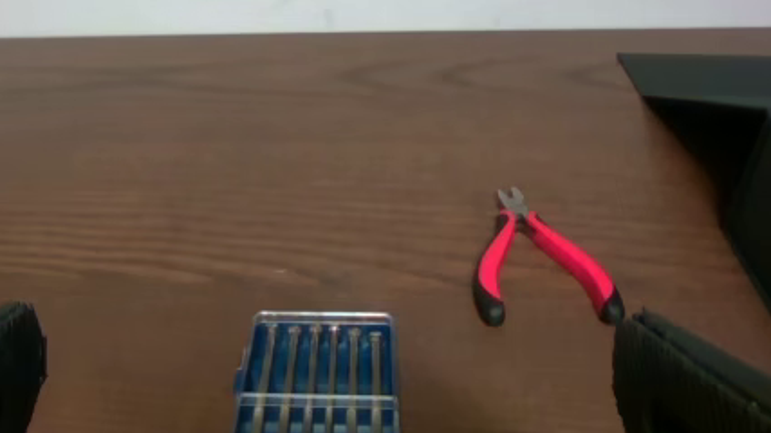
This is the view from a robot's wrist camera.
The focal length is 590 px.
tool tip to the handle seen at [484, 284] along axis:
0.167 metres
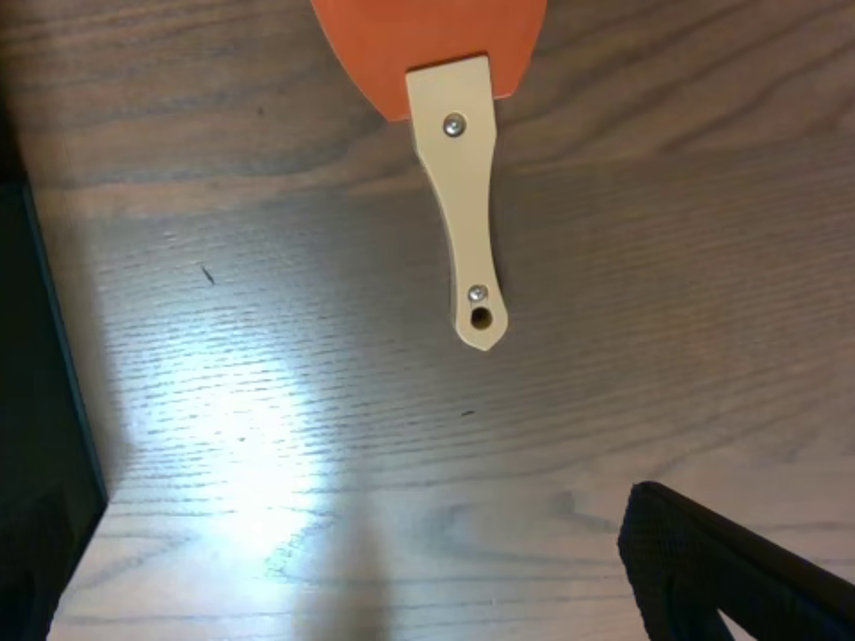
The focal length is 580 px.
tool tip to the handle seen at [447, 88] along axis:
0.178 metres
